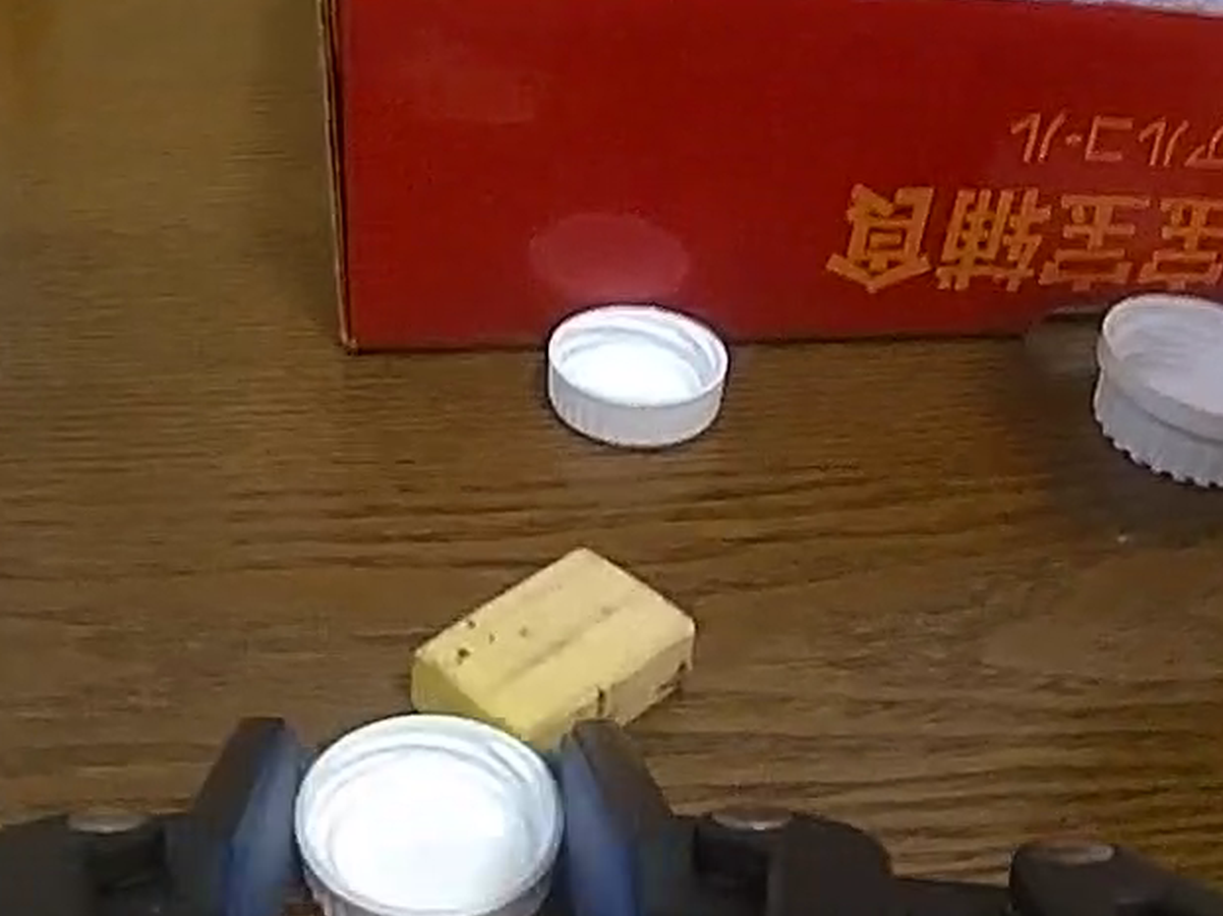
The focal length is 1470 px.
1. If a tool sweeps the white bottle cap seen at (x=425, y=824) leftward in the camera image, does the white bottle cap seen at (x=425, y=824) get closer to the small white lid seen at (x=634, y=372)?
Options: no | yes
no
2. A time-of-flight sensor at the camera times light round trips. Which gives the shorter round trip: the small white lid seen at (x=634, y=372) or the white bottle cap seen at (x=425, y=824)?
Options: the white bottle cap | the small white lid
the white bottle cap
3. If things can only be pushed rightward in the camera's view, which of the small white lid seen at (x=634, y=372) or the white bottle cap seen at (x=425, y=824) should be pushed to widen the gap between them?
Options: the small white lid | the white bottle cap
the small white lid
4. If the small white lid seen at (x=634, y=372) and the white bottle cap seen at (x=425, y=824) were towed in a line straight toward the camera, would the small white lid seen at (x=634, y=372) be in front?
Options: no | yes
no
